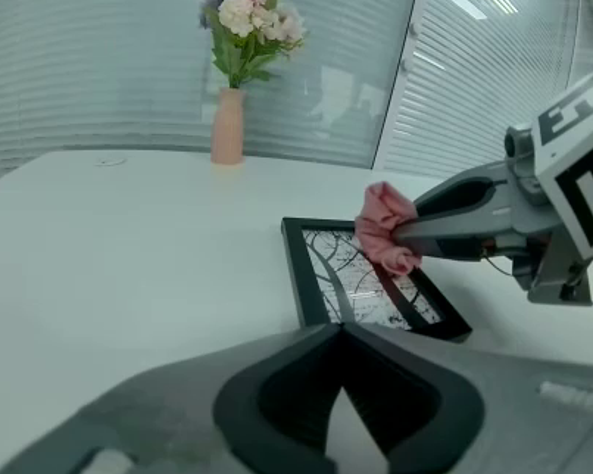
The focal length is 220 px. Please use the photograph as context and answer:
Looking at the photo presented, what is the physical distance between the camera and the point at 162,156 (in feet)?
1.22

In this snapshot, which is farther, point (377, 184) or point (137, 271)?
point (377, 184)

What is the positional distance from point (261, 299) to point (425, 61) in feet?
2.09

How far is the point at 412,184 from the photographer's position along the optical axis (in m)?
0.47

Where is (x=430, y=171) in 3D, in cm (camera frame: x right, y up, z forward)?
(40.9, 19.7, 58.4)

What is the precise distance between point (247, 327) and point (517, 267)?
198 mm

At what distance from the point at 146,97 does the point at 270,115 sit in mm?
259

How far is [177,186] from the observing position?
277 millimetres

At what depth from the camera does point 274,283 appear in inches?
6.51

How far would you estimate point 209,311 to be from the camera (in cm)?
13.7

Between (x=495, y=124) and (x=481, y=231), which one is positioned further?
(x=495, y=124)

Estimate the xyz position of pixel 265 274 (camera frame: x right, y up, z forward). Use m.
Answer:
(-0.024, -0.029, 0.172)

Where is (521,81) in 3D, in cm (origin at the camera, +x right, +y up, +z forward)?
(81.7, 55.8, 44.1)

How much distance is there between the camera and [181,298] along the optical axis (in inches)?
5.58

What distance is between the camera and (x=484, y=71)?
0.42 metres

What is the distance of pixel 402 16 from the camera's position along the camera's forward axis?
12.89 inches

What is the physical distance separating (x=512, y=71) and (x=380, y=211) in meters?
0.89

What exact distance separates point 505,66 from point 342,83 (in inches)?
24.75

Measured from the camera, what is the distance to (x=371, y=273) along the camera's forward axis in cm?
17.5

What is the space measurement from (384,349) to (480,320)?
0.13 meters

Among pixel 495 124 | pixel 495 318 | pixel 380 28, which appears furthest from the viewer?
pixel 495 124

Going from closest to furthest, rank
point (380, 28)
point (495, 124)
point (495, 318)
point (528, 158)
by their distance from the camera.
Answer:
point (528, 158) < point (495, 318) < point (380, 28) < point (495, 124)
